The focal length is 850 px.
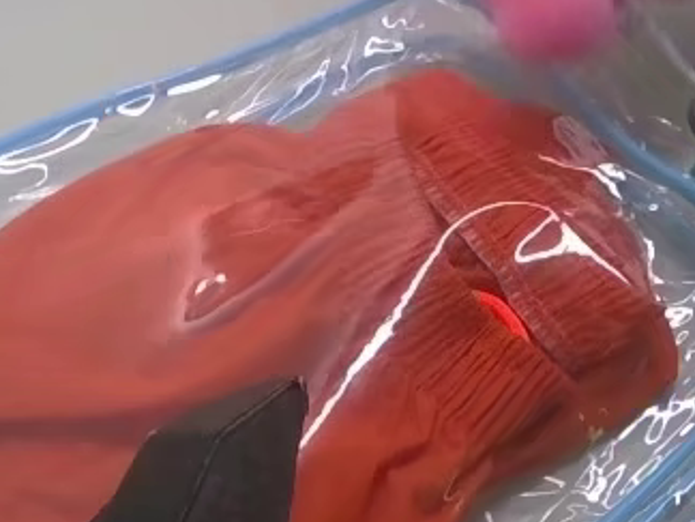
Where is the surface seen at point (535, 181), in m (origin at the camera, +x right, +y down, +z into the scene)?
(0.048, -0.020, 0.214)

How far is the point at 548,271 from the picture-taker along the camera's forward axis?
0.196 meters

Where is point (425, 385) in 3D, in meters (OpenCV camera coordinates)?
(0.017, 0.027, 0.184)

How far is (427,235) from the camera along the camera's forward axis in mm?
201

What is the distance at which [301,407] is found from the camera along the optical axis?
99 millimetres

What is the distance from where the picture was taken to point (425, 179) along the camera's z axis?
212 millimetres

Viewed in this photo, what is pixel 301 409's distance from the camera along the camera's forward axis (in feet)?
0.324

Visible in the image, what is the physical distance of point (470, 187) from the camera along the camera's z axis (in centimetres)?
21.0

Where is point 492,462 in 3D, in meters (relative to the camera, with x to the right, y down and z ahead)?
(0.032, 0.045, 0.183)

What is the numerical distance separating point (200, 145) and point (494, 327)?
93 mm

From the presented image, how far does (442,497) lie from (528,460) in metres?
0.024

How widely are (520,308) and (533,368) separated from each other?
14 mm

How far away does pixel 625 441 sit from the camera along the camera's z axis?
0.195 meters

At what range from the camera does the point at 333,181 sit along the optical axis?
214 millimetres

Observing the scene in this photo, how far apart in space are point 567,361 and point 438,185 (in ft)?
0.178

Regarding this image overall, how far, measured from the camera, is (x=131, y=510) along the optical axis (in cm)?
6.8
